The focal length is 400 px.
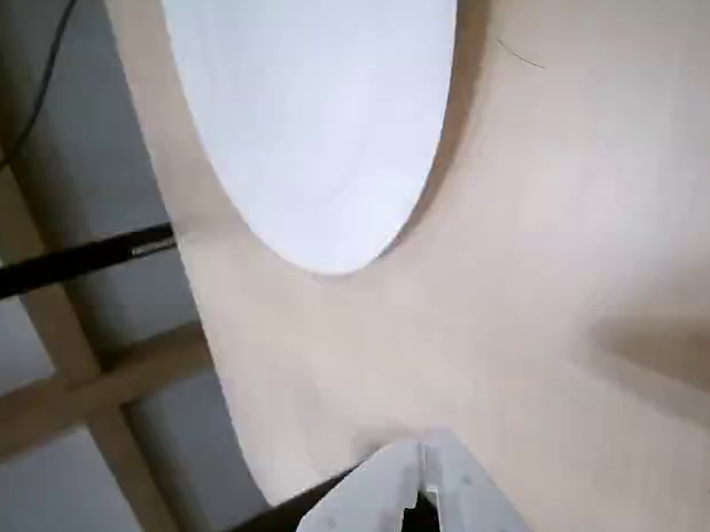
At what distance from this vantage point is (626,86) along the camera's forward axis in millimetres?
98

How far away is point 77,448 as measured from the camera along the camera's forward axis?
0.609 meters

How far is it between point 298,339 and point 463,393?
0.116m

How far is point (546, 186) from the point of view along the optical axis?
0.381 ft

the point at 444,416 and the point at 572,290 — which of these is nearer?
the point at 572,290

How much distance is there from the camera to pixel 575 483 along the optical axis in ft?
0.450

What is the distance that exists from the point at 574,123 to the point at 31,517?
2.904 ft

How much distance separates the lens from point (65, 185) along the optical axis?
20.79 inches

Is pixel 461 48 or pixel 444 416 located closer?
pixel 461 48

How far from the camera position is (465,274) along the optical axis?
0.468 ft

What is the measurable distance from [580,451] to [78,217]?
638mm

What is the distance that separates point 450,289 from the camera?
0.491 ft

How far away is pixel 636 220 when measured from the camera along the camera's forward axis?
10.4 cm

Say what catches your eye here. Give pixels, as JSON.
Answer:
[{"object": "plate", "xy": [319, 118]}]

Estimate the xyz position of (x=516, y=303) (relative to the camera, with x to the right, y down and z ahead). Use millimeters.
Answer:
(52, 12, 132)

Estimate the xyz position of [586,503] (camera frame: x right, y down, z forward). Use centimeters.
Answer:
(7.9, 8.2, 13.7)

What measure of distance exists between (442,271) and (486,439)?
0.232 feet
